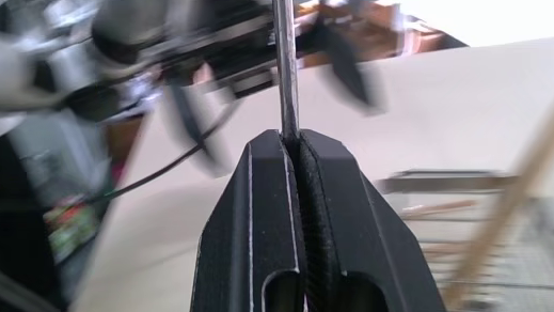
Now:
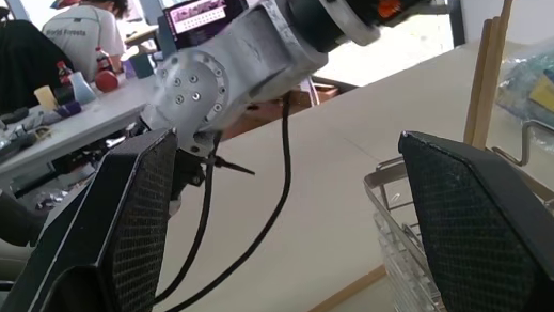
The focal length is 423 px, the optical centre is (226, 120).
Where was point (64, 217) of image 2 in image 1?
on the gripper
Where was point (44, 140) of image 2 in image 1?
hidden
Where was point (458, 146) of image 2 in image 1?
on the gripper
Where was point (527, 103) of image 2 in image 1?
out of view
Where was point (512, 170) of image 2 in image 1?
on the gripper
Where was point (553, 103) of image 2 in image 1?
out of view
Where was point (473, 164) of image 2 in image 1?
on the gripper
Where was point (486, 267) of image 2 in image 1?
on the gripper
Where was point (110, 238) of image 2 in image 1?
on the gripper
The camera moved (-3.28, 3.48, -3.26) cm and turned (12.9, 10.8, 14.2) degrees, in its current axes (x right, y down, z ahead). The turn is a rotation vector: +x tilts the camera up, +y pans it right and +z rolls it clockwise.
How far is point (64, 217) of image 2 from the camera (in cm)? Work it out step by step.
Match in image 1: it moves with the camera, so can't triangulate
Depth ≈ 6.5 cm
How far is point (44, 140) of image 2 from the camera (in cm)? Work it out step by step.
Match in image 1: hidden, so can't triangulate
Depth ≈ 123.7 cm
